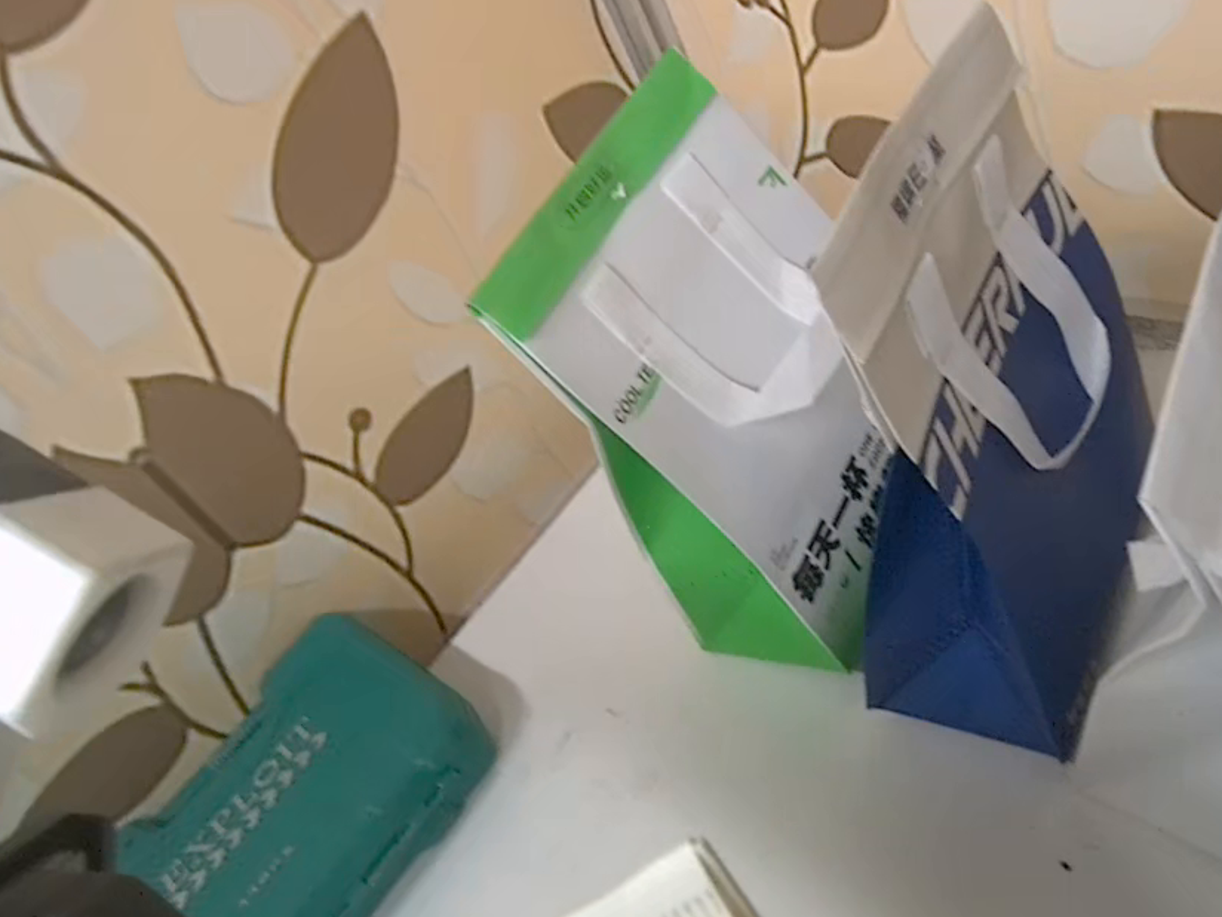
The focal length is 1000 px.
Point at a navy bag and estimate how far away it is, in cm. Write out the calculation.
Pixel: (964, 281)
Endpoints: (945, 51), (1031, 748)
Apparent size = √((1031 - 945)² + (748 - 51)²) = 702 px
Actual size ≈ 30.0 cm
Depth = focal length · actual size / apparent size = 1000 · 30.0 / 702 = 42.7 cm
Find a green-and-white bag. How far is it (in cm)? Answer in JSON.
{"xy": [648, 293], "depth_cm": 49.8}
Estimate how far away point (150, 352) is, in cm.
60.0
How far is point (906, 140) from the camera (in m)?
0.395
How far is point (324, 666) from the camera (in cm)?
66.7
